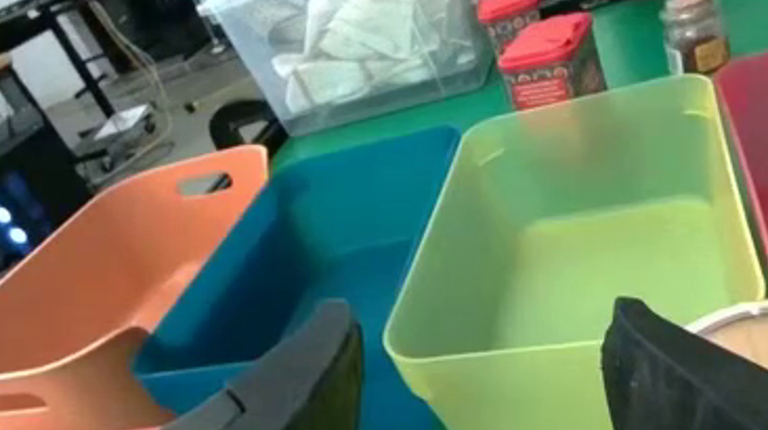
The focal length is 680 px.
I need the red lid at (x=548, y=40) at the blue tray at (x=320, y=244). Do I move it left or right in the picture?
Left
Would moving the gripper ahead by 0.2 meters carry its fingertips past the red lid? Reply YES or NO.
NO
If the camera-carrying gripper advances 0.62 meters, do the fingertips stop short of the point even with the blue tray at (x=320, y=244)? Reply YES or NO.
NO
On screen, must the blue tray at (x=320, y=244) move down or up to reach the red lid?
Up
